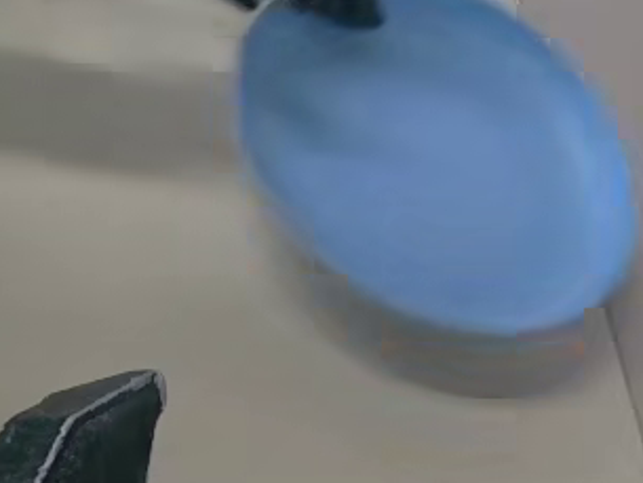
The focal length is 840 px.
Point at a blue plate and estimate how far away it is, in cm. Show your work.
Pixel: (447, 182)
Edges: (256, 20), (615, 286)
Span in the image = sqrt((615 - 256)^2 + (286 - 20)^2) = 447 px
Real span ≈ 20.0 cm
Distance from the camera = focal length * real span / span in the image = 840 * 20.0 / 447 = 37.6 cm
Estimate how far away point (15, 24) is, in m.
0.374
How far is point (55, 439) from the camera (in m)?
0.075
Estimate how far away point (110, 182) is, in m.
0.341
